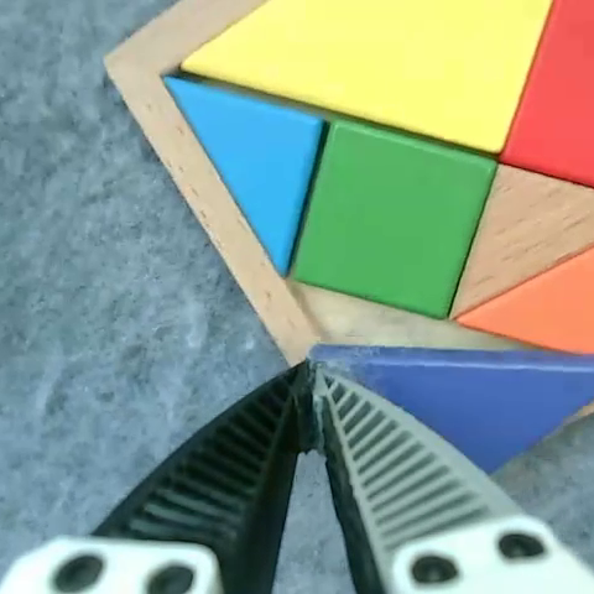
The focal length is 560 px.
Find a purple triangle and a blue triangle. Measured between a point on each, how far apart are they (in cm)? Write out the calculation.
Purple triangle: at (482, 390), depth ≈ 12.2 cm
Blue triangle: at (253, 141), depth ≈ 11.8 cm
Offset across the image ≈ 7.2 cm
Depth offset = 12.2 - 11.8 = 0.4 cm
Straight-line distance = √(offset across the image² + depth offset²) = √(7.2² + 0.4²) = 7.2 cm
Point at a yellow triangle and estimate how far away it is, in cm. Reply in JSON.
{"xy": [407, 56], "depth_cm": 11.1}
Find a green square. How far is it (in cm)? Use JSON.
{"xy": [394, 214], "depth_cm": 11.9}
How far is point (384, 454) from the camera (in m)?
0.10
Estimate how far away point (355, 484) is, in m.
0.09
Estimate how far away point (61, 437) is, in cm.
15.0
